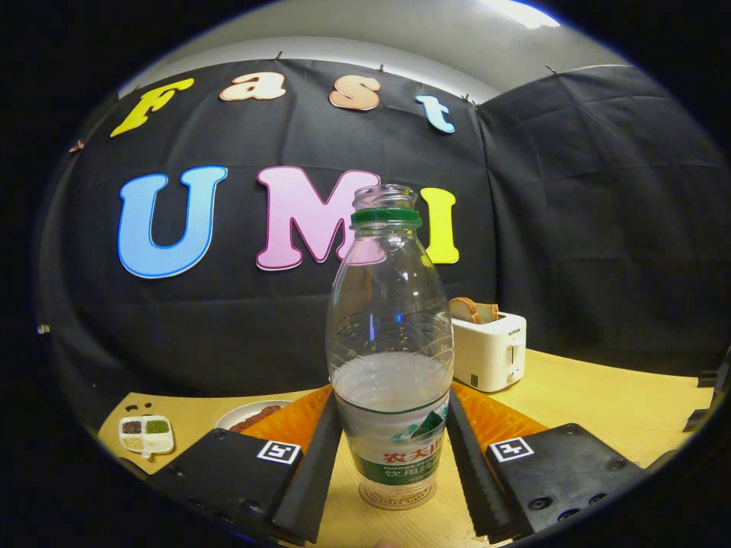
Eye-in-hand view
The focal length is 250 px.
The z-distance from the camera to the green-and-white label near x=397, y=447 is 92 mm.
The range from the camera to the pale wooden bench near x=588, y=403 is 252 mm.
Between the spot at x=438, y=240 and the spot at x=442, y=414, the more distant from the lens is the spot at x=438, y=240.
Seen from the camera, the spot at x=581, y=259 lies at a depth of 689 mm.
